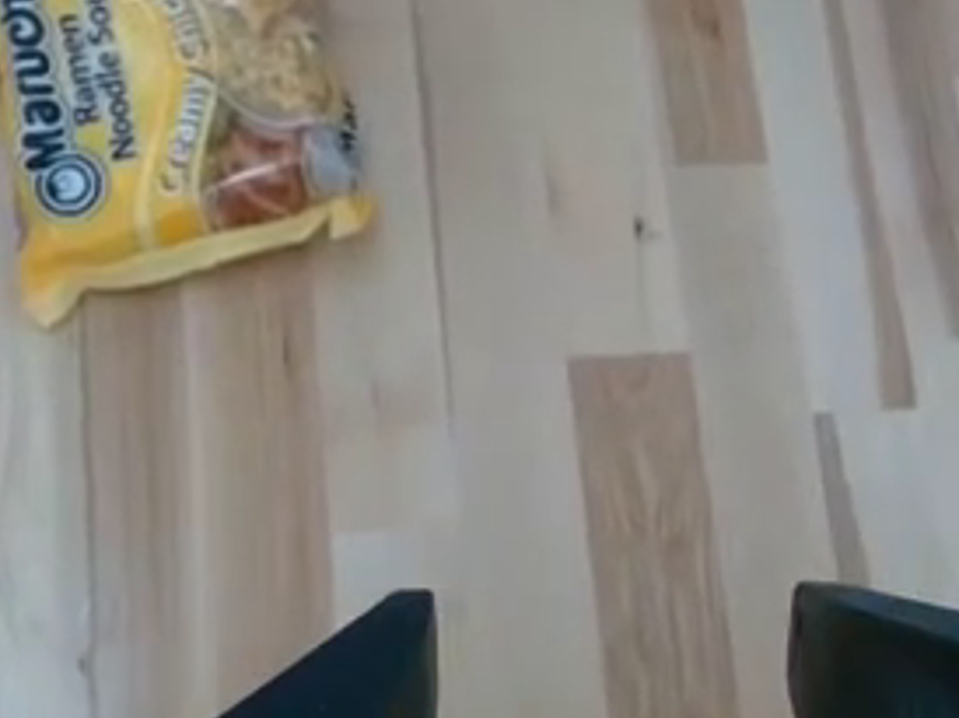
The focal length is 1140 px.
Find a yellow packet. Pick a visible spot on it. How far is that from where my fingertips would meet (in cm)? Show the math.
Where the fingertips would meet: at (612, 644), depth ≈ 11.0 cm
Yellow packet: at (173, 103), depth ≈ 36.7 cm
Ahead = object depth − fingertip depth = 36.7 − 11.0 = 25.7 cm
Right of the fingertips ≈ -11.8 cm
Down from the fingertips ≈ -13.0 cm
Straight-line distance = √(ahead² + right² + down²) = √(25.7² + (-11.8)² + (-13.0)²) = 31.1 cm
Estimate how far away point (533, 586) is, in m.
0.384
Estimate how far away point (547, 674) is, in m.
0.378
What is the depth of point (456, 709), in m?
0.370
